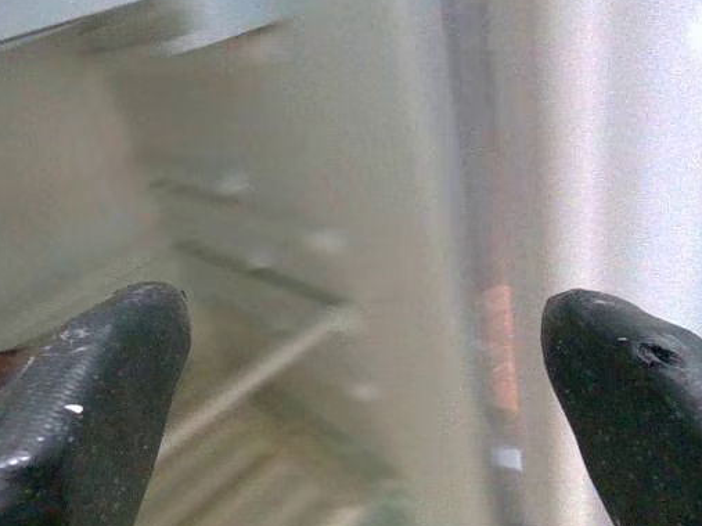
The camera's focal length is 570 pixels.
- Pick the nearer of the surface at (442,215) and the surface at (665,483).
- Should be the surface at (665,483).
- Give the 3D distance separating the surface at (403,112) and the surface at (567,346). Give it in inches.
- approx 7.4 inches
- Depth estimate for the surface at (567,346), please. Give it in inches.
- Its depth is about 3.7 inches.
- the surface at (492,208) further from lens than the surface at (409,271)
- nope
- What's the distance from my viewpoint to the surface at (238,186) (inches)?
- Close to 15.8 inches.
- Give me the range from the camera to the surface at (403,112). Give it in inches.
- Around 10.3 inches.
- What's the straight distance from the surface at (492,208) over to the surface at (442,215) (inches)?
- About 1.2 inches apart.
